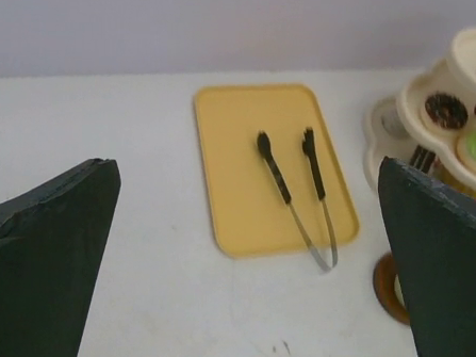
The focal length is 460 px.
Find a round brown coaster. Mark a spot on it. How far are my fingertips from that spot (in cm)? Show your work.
Where the fingertips would meet: pixel (245, 170), depth ≈ 14.9 cm
Round brown coaster: pixel (380, 288), depth ≈ 64.4 cm
Forward = object depth - fingertip depth = 64.4 - 14.9 = 49.5 cm
Right of the fingertips ≈ 18.4 cm
Down from the fingertips ≈ 22.6 cm
Distance = √(forward² + right² + down²) = √(49.5² + 18.4² + 22.6²) = 57.4 cm
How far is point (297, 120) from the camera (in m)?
0.811
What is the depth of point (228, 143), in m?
0.757
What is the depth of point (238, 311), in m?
0.601
